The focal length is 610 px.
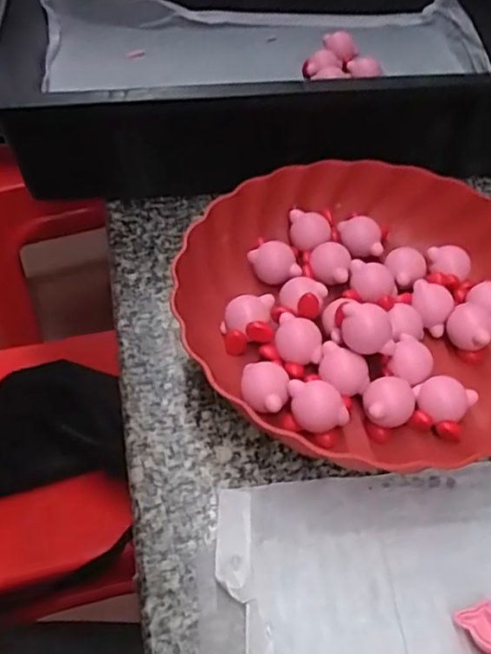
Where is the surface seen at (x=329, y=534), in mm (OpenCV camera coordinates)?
(44, 110, 308)

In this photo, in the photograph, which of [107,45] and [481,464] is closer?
[481,464]

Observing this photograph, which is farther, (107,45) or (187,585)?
(107,45)

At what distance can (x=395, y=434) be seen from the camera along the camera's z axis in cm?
34.4

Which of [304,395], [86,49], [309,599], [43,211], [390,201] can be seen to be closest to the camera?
[309,599]

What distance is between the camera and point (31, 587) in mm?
538

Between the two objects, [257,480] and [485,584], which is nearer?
[485,584]

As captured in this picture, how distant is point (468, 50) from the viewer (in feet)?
1.992

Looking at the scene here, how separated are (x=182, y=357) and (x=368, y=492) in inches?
5.72

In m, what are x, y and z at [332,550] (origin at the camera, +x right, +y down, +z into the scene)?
(0.045, 0.116, 0.302)

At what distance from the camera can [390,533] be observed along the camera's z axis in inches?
12.17

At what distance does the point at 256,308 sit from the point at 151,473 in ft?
0.390

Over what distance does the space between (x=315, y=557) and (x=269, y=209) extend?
247 millimetres

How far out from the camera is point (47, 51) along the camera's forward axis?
2.102 feet

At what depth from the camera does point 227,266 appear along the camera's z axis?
0.443 m

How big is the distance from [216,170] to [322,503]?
333mm

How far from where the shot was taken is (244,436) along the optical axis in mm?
352

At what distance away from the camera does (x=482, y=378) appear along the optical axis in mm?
374

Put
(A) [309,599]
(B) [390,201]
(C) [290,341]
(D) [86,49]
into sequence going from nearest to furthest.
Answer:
(A) [309,599], (C) [290,341], (B) [390,201], (D) [86,49]

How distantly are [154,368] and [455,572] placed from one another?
21.2 centimetres

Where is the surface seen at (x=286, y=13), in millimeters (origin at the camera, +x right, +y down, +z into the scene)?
(46, -336, 684)

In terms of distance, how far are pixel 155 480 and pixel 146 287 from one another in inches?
5.93

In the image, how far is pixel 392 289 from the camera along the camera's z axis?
405mm
